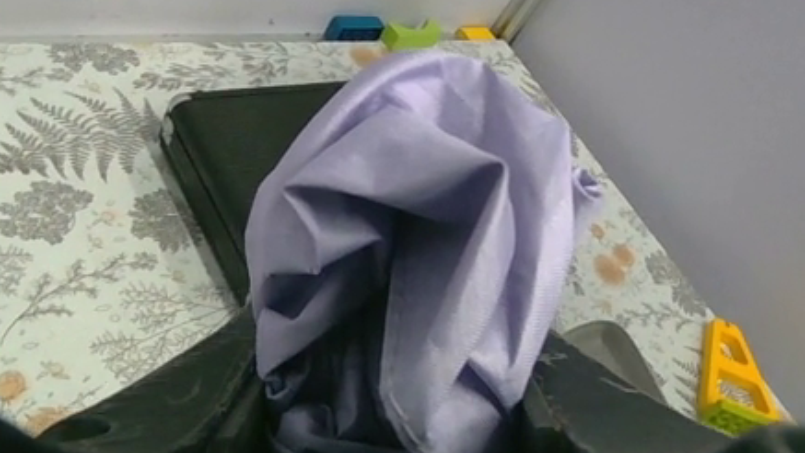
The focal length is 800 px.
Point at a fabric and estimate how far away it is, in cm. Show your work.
Position in the image: (424, 203)
Edge pixels: (249, 270), (536, 358)
Size in the image = √((536 - 249)² + (358 - 270)²) = 300 px
Real size ≈ 3.5 cm
Depth = focal length · real size / size in the image = 800 · 3.5 / 300 = 9.3 cm
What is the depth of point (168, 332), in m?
0.574
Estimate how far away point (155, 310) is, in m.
0.581
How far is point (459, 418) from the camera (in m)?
0.085
